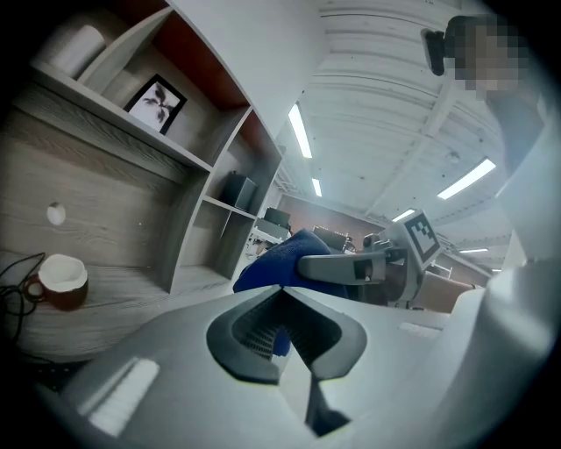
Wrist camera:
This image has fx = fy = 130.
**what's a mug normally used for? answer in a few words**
drinking hot drinks

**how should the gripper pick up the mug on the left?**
Grip it gently by the handle or the rim and keep it upright, watching out for the cables beside it.

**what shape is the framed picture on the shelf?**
It's rectangular, though it looks tilted in this view.

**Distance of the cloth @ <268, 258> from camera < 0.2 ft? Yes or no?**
no

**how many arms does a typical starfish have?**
five

